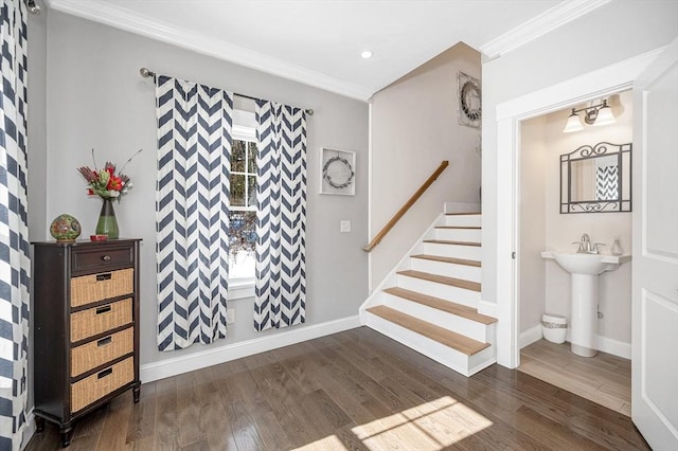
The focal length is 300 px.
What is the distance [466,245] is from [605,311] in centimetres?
127

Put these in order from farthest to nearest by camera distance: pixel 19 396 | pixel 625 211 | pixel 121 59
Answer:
pixel 625 211
pixel 121 59
pixel 19 396

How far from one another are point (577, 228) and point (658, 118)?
1.56 metres

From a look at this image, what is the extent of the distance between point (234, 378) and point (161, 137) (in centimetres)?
188

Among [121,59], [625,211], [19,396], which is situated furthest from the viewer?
[625,211]

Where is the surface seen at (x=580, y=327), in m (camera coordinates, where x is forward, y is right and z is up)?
(2.56, 2.09, -0.89)

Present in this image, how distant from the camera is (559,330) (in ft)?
9.17

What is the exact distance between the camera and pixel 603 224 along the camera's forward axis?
261 cm

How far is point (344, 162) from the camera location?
10.3ft

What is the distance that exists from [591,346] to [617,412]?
33.9 inches

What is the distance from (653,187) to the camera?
1.49 metres

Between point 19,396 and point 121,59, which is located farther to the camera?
point 121,59

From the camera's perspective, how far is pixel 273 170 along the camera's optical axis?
8.66 ft

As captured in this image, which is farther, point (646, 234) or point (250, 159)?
point (250, 159)

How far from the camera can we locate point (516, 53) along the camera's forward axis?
2281 millimetres

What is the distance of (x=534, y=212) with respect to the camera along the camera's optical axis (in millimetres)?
2830

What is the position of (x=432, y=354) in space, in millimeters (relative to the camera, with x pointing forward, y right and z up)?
(2531, 804, -1104)

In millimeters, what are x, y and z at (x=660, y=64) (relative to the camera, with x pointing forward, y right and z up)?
(1414, 1540, 774)

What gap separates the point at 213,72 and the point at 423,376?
2941 mm

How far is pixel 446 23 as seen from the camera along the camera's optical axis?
2.16 m

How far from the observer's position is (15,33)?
57.0 inches

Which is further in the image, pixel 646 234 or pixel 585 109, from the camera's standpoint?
pixel 585 109

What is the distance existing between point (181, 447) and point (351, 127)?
2911 mm
